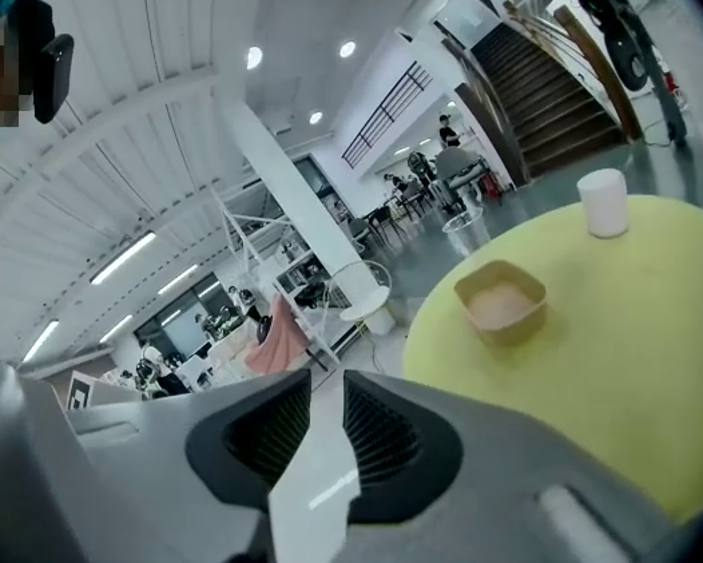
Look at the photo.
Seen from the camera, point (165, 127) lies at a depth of 1.13m.
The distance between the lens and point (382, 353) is 1.59m.
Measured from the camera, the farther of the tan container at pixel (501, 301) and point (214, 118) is point (214, 118).
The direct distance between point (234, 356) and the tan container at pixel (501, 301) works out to 3.26m.
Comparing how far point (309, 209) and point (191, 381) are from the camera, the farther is point (191, 381).
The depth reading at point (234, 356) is 2.64m.
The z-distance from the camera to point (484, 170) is 1.80m.
